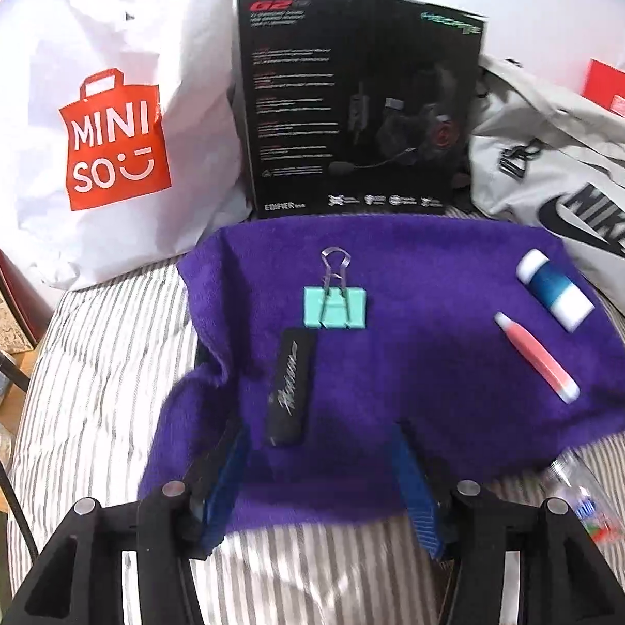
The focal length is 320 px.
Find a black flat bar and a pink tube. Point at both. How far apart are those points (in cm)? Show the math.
Black flat bar: at (290, 387), depth ≈ 18.4 cm
Pink tube: at (535, 356), depth ≈ 19.8 cm
Offset in the image plane ≈ 17.9 cm
Depth offset = 19.8 − 18.4 = 1.4 cm
Straight-line distance = √(offset in the image plane² + depth offset²) = √(17.9² + 1.4²) = 18.0 cm
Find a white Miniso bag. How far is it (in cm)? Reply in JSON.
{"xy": [114, 137], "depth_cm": 14.2}
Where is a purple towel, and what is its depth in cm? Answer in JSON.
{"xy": [429, 359], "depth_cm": 20.7}
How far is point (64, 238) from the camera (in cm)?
19.3
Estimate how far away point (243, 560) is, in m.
0.142
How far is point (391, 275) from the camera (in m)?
0.252
